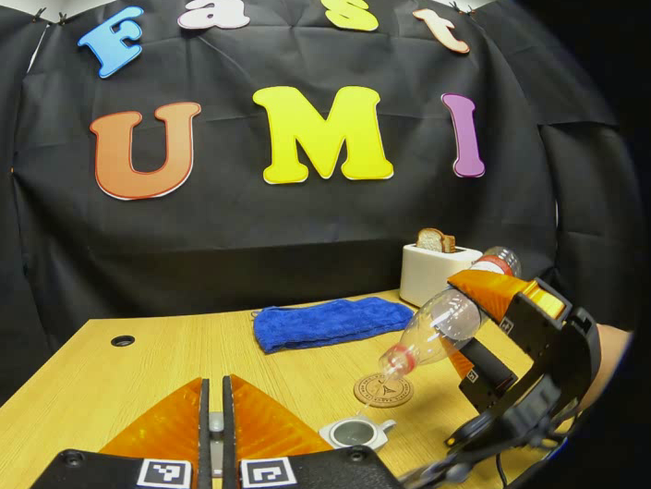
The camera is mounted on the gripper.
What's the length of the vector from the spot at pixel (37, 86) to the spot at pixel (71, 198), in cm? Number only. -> 48.4
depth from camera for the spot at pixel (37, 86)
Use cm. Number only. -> 44.0
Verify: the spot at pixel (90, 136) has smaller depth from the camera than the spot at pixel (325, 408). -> No
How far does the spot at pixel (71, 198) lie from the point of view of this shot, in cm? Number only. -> 52.8
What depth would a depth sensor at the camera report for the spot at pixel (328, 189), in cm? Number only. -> 72.8
